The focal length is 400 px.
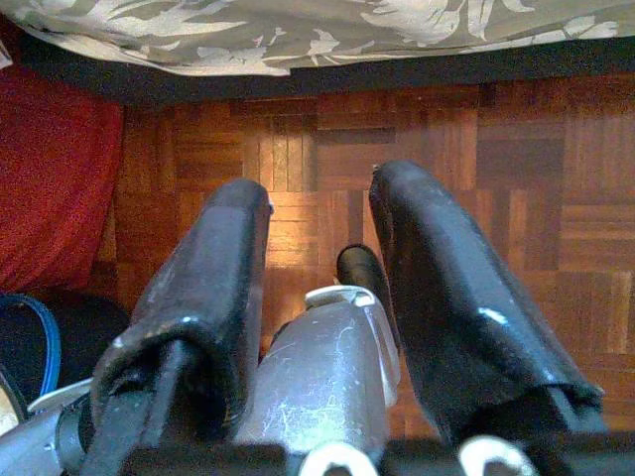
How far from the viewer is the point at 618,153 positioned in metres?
0.612

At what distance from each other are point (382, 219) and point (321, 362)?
0.110m

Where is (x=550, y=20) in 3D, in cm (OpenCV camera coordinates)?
(22.9, -20.8, 38.1)

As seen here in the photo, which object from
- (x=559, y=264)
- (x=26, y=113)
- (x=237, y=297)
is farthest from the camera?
(x=559, y=264)

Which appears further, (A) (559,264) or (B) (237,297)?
(A) (559,264)

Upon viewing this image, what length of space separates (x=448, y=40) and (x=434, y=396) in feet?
1.371

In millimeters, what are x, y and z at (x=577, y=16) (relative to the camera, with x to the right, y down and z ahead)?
(253, -210, 376)

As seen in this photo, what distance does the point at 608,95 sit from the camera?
0.606m

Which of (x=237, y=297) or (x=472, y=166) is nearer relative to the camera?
(x=237, y=297)

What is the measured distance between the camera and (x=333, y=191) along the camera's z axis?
667 millimetres

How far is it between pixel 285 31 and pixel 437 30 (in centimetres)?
14.9

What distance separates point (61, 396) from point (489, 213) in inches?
25.74

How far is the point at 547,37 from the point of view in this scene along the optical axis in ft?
1.351

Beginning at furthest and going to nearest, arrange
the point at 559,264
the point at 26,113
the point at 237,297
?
the point at 559,264
the point at 26,113
the point at 237,297

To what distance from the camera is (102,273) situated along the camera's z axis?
73.9 centimetres

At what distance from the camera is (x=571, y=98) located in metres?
0.613

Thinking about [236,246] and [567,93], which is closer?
[236,246]

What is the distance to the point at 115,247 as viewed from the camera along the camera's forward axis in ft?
2.403

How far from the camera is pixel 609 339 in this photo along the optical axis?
63.8cm

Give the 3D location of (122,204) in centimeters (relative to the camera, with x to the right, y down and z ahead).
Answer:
(-35.7, -5.3, 72.6)

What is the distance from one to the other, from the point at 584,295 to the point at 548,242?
106 millimetres

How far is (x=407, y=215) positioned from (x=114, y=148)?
73.8 centimetres

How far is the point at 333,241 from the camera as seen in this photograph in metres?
0.675
